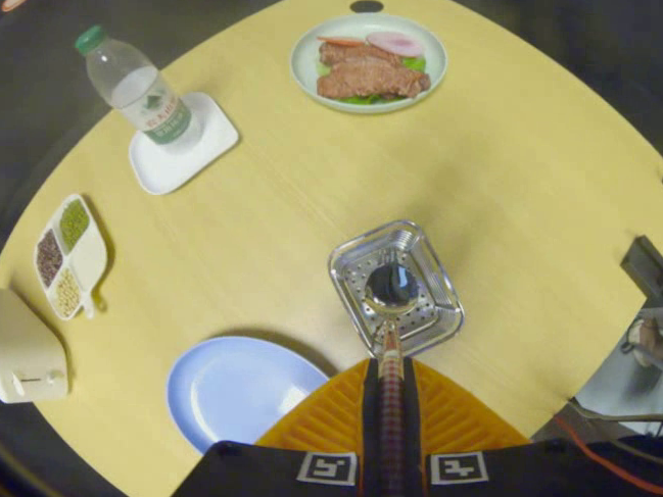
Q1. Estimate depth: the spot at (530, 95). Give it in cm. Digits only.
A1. 35.8

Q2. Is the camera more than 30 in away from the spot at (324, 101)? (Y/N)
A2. N

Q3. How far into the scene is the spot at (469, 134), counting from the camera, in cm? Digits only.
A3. 35.7

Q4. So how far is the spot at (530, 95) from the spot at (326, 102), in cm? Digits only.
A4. 28.5

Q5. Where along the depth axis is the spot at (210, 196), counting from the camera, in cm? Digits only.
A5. 36.8

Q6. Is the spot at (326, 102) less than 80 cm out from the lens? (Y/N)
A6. Y

